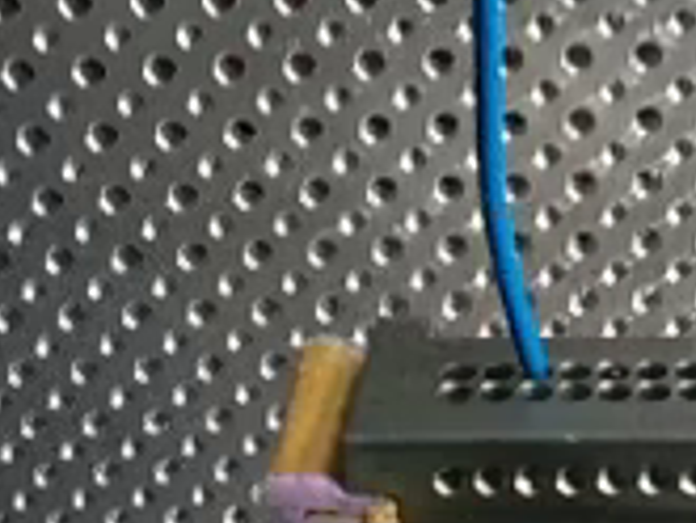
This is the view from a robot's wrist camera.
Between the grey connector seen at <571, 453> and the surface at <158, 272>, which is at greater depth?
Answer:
The surface at <158, 272>.
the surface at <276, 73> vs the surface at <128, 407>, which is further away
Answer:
The surface at <128, 407>.
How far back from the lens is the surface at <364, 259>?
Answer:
Approximately 39.6 cm.
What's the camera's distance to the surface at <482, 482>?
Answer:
Approximately 11.6 cm.
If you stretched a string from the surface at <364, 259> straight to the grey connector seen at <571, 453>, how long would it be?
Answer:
Approximately 28.6 cm.
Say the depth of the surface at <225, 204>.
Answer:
Approximately 39.4 cm.
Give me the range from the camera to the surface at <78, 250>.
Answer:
Approximately 40.9 cm.
